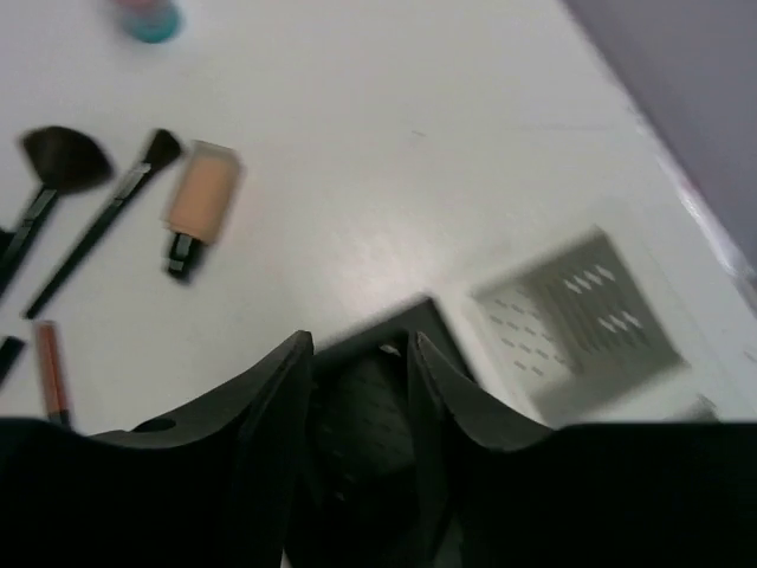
Where should a highlight box go to cover the black cap seen at [185, 251], left or right?
left

If this photo were mirrored left to right, would the black cap seen at [185, 251] end up on the left half?
no

From the camera's view, which way, right or left, would the tan foundation bottle seen at [201, 204] need to slide to meet the gripper?
right

